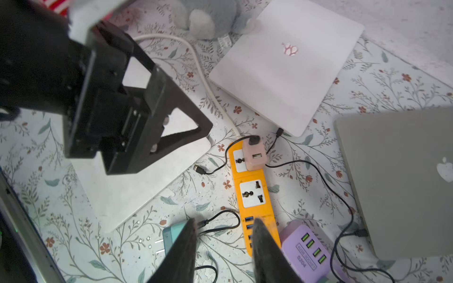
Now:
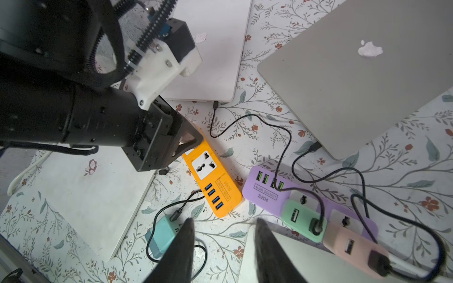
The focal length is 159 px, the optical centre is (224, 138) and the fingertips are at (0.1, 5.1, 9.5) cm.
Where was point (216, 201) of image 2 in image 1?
[251, 237]
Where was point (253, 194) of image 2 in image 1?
[293, 252]
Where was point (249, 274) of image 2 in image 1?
out of view
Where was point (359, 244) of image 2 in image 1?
out of view
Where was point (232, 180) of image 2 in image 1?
[276, 226]
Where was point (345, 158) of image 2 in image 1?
[383, 259]
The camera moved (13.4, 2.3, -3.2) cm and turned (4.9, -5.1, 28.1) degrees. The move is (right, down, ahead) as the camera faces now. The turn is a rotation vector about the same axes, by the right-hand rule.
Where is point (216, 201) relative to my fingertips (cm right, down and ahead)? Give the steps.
Same point in image 1: (251, 237)
Lens distortion: small
Without the rotation = (251, 237) rotated by (-4.9, 5.1, -28.1) degrees = (319, 229)
Parallax in x = 319 - 216 = 103 px
Pixels from centre = 319 - 224 = 95 px
Depth = (focal length × move right - pixels from centre × move ahead) / parallax = (159 × 13.4 - 95 × (-3.2)) / 103 = (2130.6 - (-304)) / 103 = 2434.6 / 103 = 23.6 cm
Right of the camera ≈ -1.1 cm
Down from the camera ≈ 8.7 cm
Offset = (right, down, depth) - fingertips = (-1.1, 8.7, 23.6) - (0.1, 5.1, 9.5) = (-1.2, 3.6, 14.1) cm
Would the fingertips close on that exact spot? no
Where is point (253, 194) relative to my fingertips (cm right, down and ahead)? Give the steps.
Same point in image 1: (293, 252)
Lens distortion: small
Without the rotation = (293, 252) rotated by (-4.9, 5.1, -28.1) degrees = (371, 225)
Parallax in x = 371 - 253 = 118 px
Pixels from centre = 371 - 224 = 147 px
Depth = (focal length × move right - pixels from centre × move ahead) / parallax = (159 × 13.4 - 147 × (-3.2)) / 118 = (2130.6 - (-470.4)) / 118 = 2601 / 118 = 22.0 cm
Right of the camera ≈ 4.0 cm
Down from the camera ≈ 7.2 cm
Offset = (right, down, depth) - fingertips = (4.0, 7.2, 22.0) - (0.1, 5.1, 9.5) = (3.9, 2.1, 12.5) cm
Would the fingertips close on that exact spot? no
